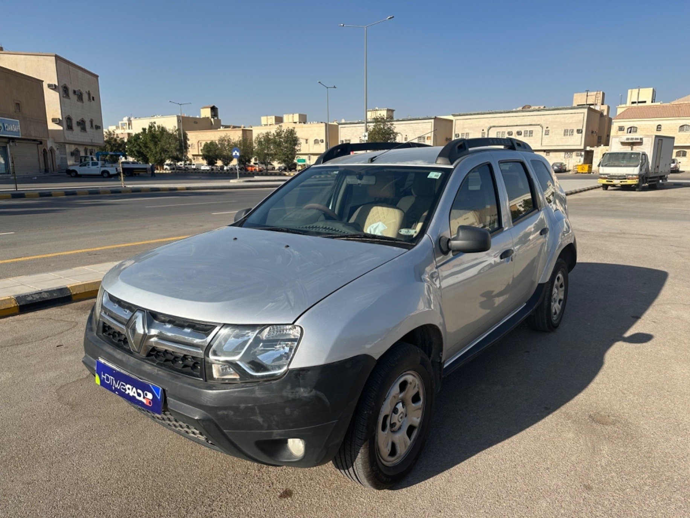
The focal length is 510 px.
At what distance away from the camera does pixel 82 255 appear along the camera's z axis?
8307 mm

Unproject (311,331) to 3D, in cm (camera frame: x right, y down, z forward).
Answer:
(-14, 31, 218)

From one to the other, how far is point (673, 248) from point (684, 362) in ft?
22.1

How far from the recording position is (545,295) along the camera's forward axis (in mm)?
4632

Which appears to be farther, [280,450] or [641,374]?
[641,374]

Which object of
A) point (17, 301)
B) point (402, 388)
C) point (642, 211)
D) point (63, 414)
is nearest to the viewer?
point (402, 388)

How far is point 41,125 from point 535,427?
54.8 metres

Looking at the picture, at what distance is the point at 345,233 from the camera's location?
3.28 meters

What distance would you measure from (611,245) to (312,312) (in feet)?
32.0

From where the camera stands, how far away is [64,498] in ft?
8.27

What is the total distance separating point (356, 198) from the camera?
3715mm

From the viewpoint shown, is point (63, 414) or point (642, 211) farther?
point (642, 211)

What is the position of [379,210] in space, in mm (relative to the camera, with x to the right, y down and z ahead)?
(230, -330, 3433)

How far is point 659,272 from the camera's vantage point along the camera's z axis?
25.5 feet

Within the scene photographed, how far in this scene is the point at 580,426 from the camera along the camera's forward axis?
3279 mm

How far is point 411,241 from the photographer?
3.00 meters

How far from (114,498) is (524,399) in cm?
267

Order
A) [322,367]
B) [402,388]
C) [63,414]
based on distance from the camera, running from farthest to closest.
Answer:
[63,414], [402,388], [322,367]

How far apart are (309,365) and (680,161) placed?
89983mm

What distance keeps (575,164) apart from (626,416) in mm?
82488

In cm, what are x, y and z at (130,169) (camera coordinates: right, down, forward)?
(-2232, -929, 5282)

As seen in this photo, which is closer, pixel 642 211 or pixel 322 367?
pixel 322 367

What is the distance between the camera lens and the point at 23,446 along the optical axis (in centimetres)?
295
